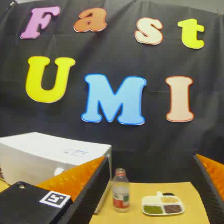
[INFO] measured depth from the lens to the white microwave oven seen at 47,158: 0.467 m.
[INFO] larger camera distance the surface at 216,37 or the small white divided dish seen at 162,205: The surface at 216,37.
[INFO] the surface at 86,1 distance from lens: 1.027 m.
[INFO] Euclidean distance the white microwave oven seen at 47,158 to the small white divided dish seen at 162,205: 0.465 m.
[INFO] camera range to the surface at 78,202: 0.087 m.
